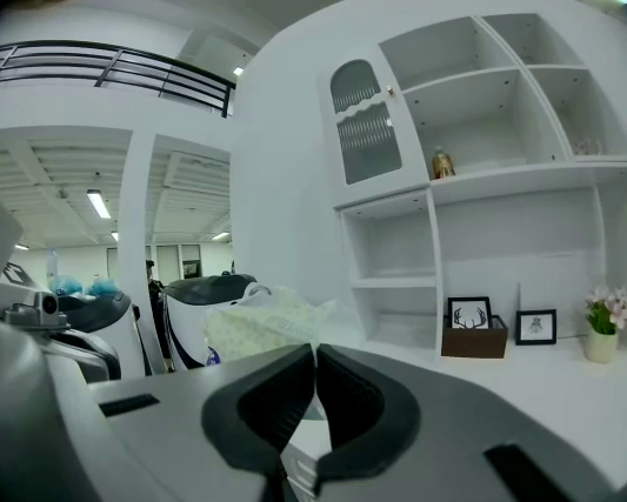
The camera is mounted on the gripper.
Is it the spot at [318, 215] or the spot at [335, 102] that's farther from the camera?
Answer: the spot at [318, 215]
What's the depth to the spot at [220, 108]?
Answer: 1.86 meters
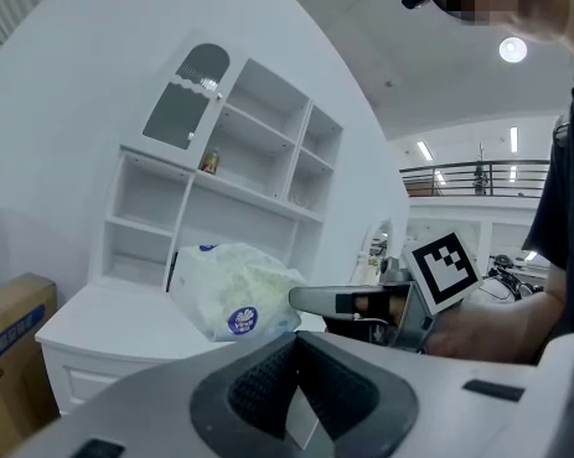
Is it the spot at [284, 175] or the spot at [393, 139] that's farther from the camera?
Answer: the spot at [393, 139]
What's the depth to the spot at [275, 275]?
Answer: 0.18 meters
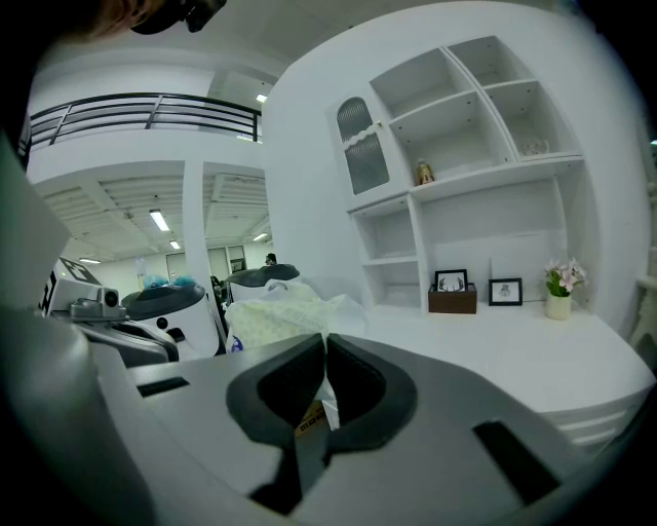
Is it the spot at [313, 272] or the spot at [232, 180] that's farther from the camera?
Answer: the spot at [232, 180]
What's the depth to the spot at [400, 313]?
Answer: 0.65 meters
